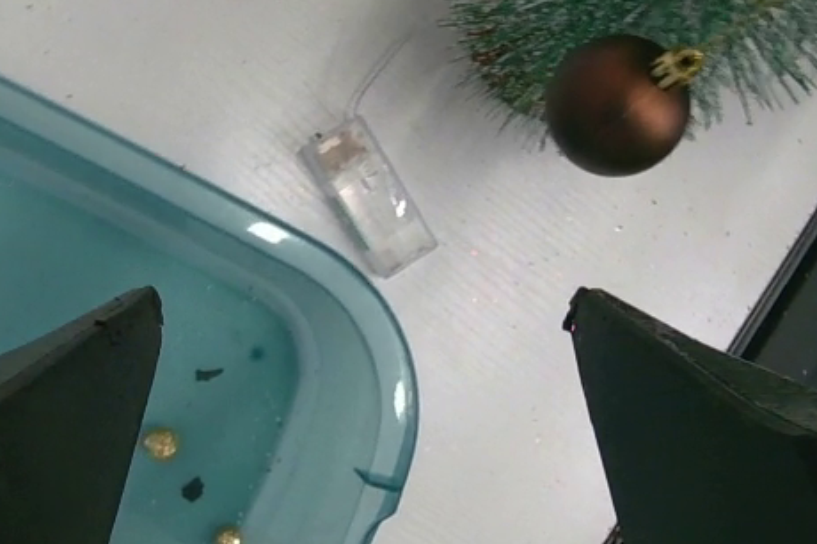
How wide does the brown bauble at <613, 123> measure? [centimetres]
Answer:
3.6 centimetres
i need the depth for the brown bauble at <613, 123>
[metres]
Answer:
0.219 metres
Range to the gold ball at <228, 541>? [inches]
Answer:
13.3 inches
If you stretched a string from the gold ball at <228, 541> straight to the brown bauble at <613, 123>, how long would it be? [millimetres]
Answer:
264 millimetres
